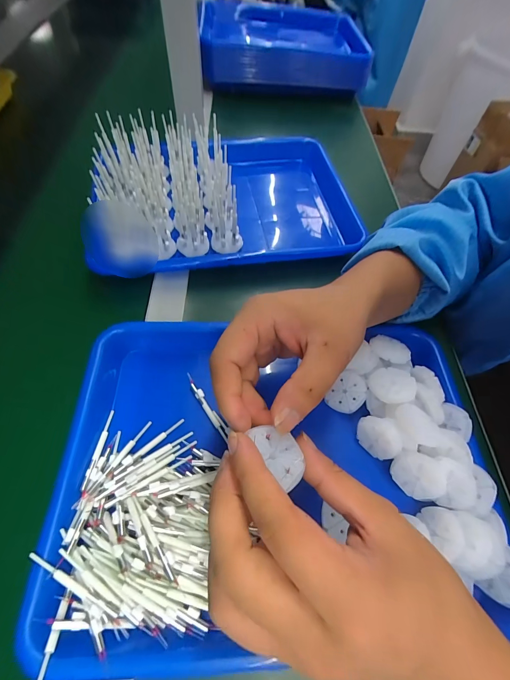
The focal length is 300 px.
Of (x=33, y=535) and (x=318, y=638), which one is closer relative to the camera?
(x=318, y=638)

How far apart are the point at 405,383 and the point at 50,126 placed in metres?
0.88

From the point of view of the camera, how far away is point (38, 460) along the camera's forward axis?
2.324ft

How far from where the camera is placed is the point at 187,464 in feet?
0.79

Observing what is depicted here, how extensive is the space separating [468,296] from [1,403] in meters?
0.91

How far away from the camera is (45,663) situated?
6.35 inches

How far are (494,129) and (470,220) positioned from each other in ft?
4.92

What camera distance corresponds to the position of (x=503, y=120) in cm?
129.8

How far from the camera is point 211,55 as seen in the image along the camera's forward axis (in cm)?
55.3

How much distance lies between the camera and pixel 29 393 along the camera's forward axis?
0.72 metres

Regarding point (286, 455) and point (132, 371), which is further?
point (132, 371)

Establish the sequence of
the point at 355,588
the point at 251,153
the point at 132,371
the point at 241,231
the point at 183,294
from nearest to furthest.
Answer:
the point at 355,588
the point at 132,371
the point at 183,294
the point at 241,231
the point at 251,153

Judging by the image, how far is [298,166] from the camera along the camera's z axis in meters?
0.49

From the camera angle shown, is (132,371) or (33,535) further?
(33,535)

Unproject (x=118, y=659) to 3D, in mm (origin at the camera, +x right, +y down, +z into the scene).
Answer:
(-81, 189, 166)

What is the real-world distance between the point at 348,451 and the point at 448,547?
0.310 feet

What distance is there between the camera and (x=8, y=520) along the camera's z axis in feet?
2.02

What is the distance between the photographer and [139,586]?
18.5 cm

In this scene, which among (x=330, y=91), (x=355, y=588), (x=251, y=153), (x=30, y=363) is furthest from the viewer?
(x=30, y=363)

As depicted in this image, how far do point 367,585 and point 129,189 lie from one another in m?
0.45

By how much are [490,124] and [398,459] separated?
1708 millimetres

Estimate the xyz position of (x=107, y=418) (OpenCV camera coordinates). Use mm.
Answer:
(-129, 70, 261)

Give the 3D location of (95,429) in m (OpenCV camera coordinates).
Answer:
(-0.137, 0.078, 0.255)
